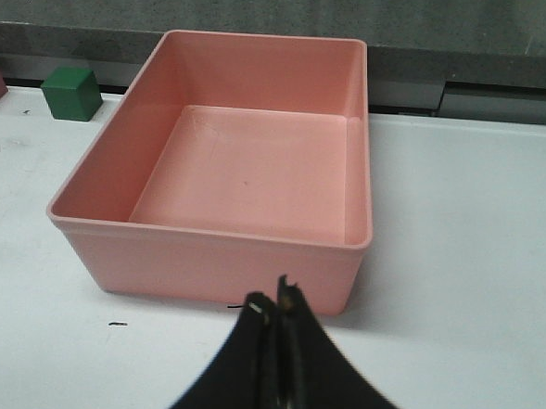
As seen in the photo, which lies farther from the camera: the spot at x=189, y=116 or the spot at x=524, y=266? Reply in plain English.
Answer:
Depth comparison of the spot at x=189, y=116 and the spot at x=524, y=266: the farther is the spot at x=189, y=116.
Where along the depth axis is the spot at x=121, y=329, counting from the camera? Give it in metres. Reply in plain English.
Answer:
The distance between the lens and the spot at x=121, y=329 is 0.380 m.
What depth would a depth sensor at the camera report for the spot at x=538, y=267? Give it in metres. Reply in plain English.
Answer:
The spot at x=538, y=267 has a depth from the camera of 0.428 m.
